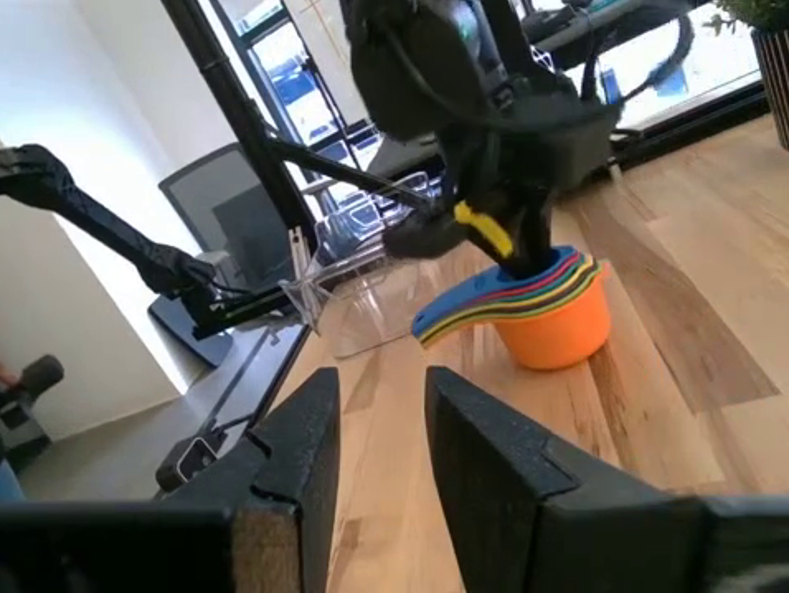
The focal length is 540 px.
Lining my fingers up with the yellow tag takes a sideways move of 68 mm to the right.
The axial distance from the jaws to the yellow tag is 230 mm.
